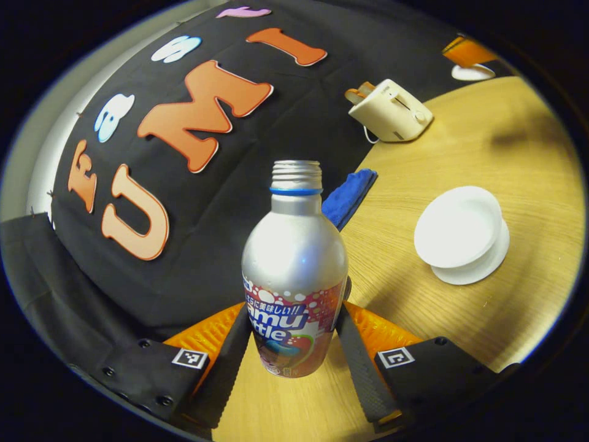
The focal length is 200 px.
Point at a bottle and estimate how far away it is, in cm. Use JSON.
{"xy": [296, 261], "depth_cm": 8.9}
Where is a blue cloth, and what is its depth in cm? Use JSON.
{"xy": [345, 198], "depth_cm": 41.5}
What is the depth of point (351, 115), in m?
0.443
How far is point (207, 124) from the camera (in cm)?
42.4
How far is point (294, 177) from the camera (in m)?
0.093
